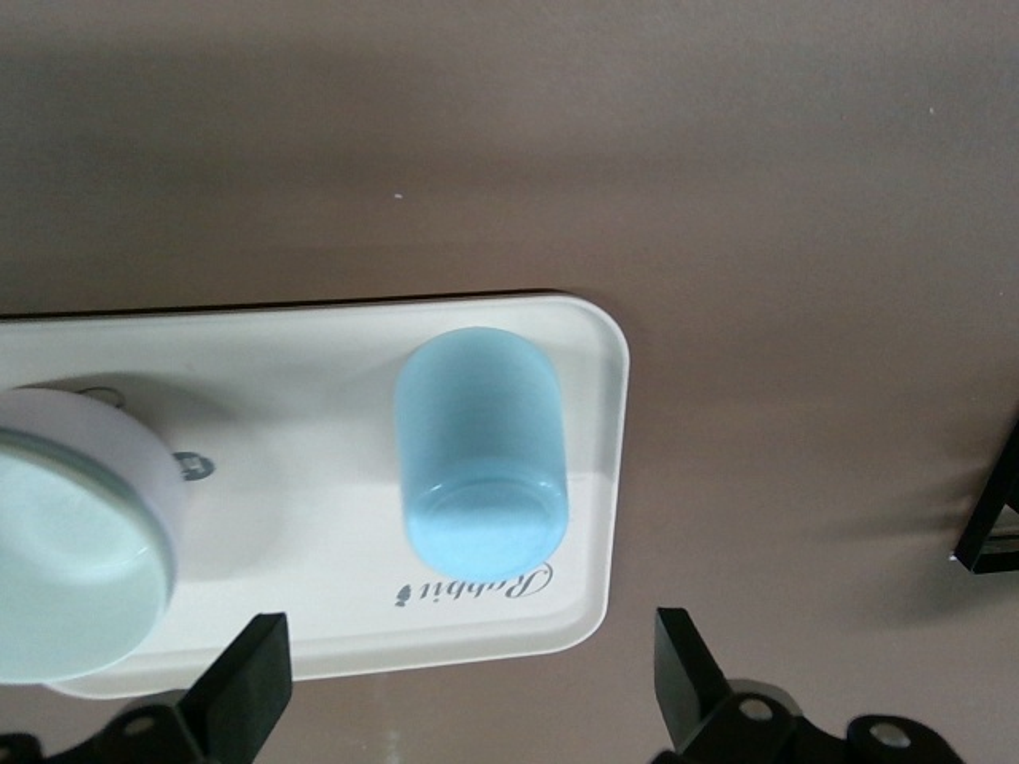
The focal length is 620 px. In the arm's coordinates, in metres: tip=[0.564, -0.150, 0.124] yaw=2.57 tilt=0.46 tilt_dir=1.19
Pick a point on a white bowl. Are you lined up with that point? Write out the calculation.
White bowl: pixel (89, 484)
Where the gripper would land: (469, 512)
Offset right in the picture ≈ -0.131 m
Offset up in the picture ≈ 0.001 m
Picture right, in the arm's axes = (cos(yaw), sin(yaw)) = (cos(2.57), sin(2.57)) = (-0.841, 0.541)
Picture up, in the arm's axes = (-sin(yaw), cos(yaw)) = (-0.541, -0.841)
Move = offset right * picture right + offset up * picture up = -0.131 * (-0.841, 0.541) + 0.001 * (-0.541, -0.841) = (0.110, -0.072) m
Goal = tip + move = (0.564, -0.150) + (0.110, -0.072) = (0.674, -0.222) m
Distance to move = sqrt(0.110^2 + (-0.072)^2) = 0.131 m
Lined up (within 0.02 m)? 0.131 >= 0.02, so no
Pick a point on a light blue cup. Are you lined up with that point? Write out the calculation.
Light blue cup: pixel (480, 405)
Where the gripper would land: (469, 512)
Offset right in the picture ≈ 0.006 m
Offset up in the picture ≈ 0.019 m
Picture right, in the arm's axes = (cos(yaw), sin(yaw)) = (cos(2.57), sin(2.57)) = (-0.841, 0.541)
Picture up, in the arm's axes = (-sin(yaw), cos(yaw)) = (-0.541, -0.841)
Move = offset right * picture right + offset up * picture up = 0.006 * (-0.841, 0.541) + 0.019 * (-0.541, -0.841) = (-0.015, -0.013) m
Goal = tip + move = (0.564, -0.150) + (-0.015, -0.013) = (0.549, -0.163) m
Distance to move = sqrt((-0.015)^2 + (-0.013)^2) = 0.01985 m
Lined up (within 0.02 m)? 0.01985 < 0.02, so yes
